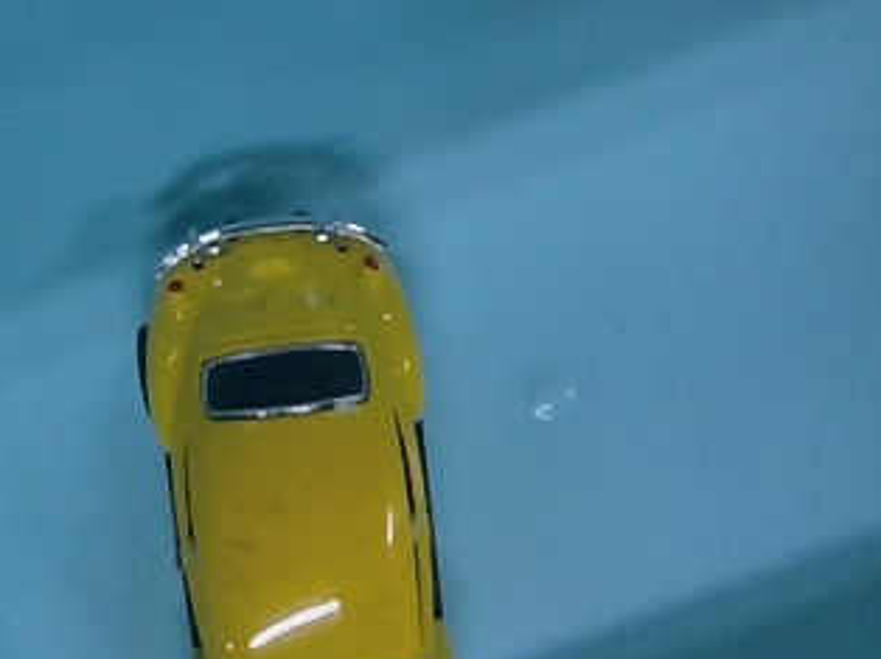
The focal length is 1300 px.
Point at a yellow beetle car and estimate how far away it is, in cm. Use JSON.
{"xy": [276, 349], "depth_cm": 20.5}
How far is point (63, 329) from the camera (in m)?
0.23
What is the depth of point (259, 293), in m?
0.21
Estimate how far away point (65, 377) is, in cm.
23.7
